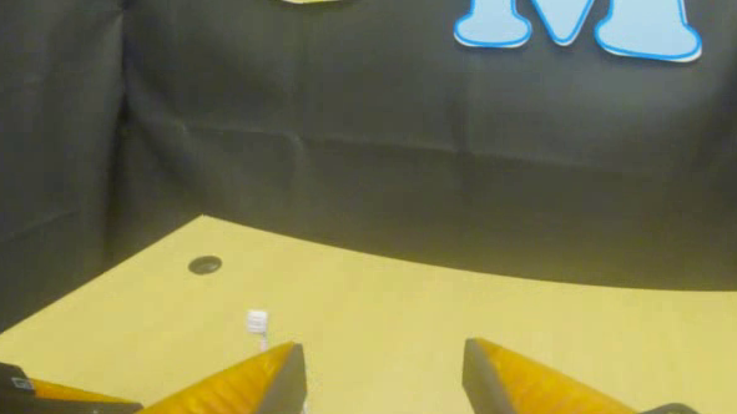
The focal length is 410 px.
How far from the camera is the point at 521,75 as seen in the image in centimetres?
50.9

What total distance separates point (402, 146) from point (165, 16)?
1.949 feet

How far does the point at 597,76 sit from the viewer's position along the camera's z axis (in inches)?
17.80

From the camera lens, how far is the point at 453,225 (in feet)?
2.120

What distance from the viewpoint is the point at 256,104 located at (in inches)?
27.65

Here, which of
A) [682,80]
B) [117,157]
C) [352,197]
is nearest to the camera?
[682,80]

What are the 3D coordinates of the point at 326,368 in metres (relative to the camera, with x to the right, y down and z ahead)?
(-0.047, 0.198, 0.398)

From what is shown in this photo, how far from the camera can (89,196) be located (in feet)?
2.437

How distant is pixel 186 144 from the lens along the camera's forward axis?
781mm

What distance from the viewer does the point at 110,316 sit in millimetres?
440

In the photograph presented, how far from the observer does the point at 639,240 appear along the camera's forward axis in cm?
50.2

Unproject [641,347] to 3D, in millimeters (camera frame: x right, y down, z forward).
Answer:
(332, 207, 383)

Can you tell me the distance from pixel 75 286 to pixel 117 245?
0.548 ft

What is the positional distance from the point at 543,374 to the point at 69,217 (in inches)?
36.46

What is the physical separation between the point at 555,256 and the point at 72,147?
3.168ft

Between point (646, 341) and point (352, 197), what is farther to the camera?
point (352, 197)

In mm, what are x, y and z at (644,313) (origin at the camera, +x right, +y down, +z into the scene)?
(377, 179, 443)

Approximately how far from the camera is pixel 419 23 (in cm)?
55.3

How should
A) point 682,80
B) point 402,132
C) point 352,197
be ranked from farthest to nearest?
1. point 352,197
2. point 402,132
3. point 682,80

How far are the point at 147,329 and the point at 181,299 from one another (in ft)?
0.252

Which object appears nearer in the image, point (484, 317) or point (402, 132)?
point (484, 317)

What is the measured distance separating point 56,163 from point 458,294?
0.825 meters

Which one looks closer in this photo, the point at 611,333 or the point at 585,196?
the point at 611,333
